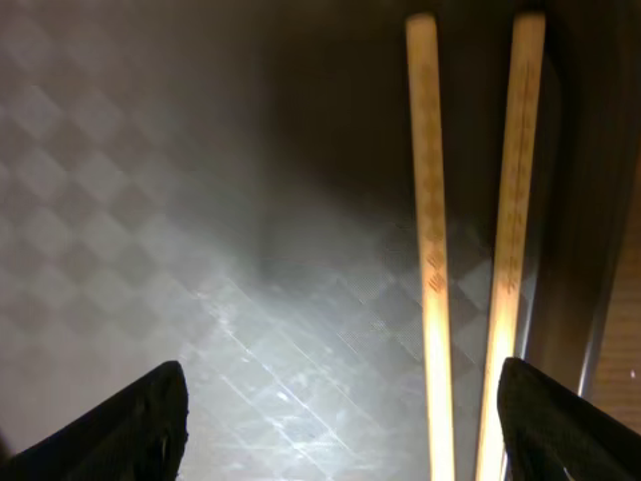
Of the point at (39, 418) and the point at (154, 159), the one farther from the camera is the point at (39, 418).
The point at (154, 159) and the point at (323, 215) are 5.2 cm apart.
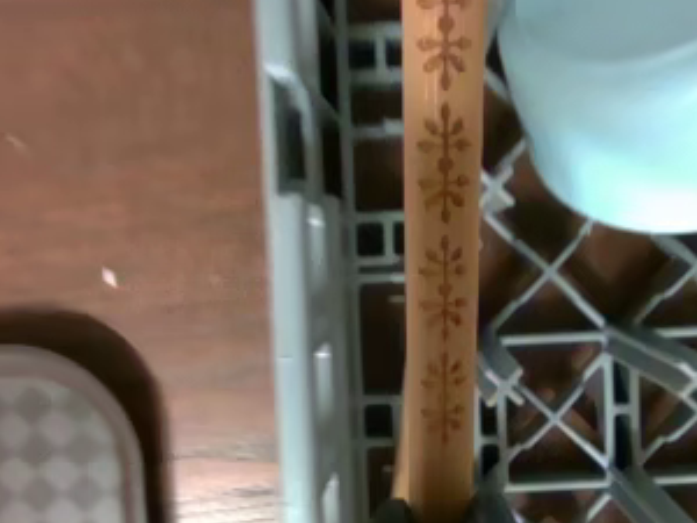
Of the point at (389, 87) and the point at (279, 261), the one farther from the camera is the point at (389, 87).
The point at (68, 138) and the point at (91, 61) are 3.1 cm apart.
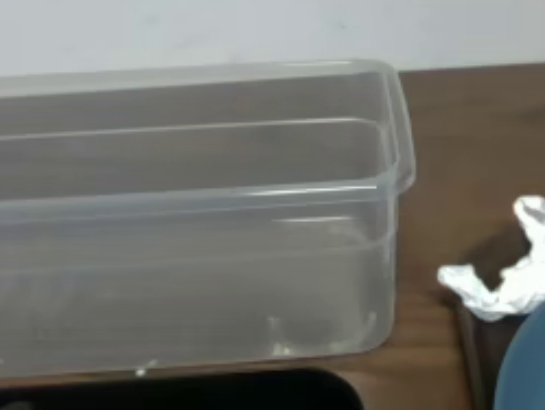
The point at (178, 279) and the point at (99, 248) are 3.5 cm apart.
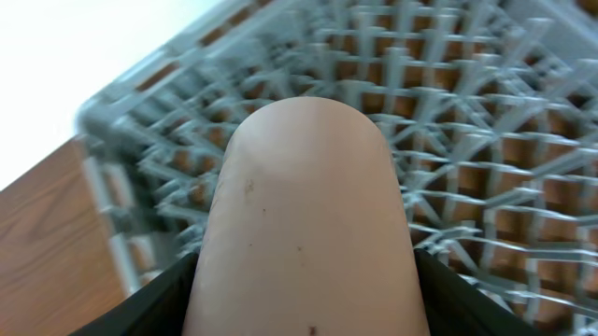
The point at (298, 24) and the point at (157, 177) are 25.9 cm apart.
